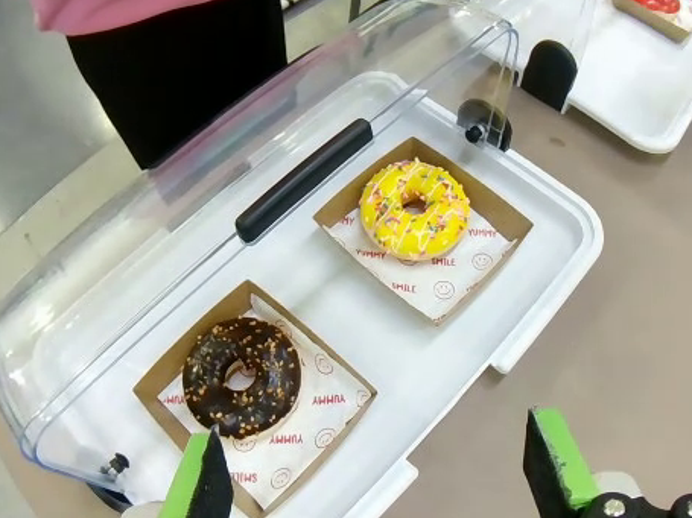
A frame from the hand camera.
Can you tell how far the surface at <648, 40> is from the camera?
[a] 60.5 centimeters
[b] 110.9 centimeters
a

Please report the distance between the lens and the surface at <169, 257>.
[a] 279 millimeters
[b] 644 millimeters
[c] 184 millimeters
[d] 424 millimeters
a

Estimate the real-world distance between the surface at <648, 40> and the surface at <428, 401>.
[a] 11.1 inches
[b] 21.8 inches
b

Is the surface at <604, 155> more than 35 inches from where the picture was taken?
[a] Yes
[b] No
b

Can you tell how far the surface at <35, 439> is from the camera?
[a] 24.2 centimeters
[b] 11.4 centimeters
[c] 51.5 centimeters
a

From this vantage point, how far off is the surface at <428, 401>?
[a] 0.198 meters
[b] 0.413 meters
b

